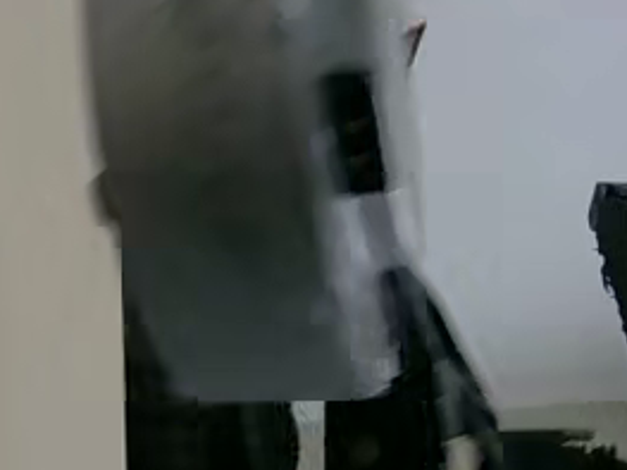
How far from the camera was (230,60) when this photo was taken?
3.34 inches

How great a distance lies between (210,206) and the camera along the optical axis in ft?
0.287

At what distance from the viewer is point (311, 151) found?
86mm

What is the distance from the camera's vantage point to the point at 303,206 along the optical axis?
8.8cm

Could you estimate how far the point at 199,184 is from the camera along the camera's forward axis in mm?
86

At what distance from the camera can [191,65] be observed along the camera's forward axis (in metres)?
0.084

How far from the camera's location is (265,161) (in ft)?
0.281
